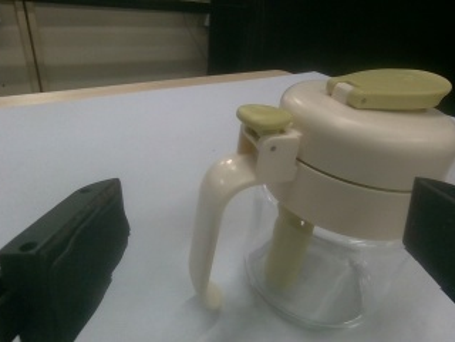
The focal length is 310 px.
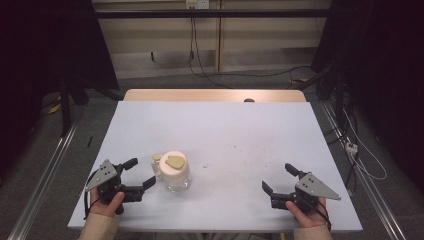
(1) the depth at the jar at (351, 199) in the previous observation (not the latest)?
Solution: ~11.8 cm
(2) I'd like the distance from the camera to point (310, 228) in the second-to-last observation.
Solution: ~14.5 cm
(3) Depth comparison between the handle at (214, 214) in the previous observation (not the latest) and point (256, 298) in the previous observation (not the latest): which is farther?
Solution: point (256, 298) in the previous observation (not the latest)
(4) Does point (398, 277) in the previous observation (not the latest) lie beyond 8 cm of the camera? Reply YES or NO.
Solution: YES
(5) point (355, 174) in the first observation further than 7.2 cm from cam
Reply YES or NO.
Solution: YES
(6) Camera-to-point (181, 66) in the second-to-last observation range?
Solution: ~181.2 cm
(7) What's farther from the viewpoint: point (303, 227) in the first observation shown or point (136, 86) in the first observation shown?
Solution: point (136, 86) in the first observation shown
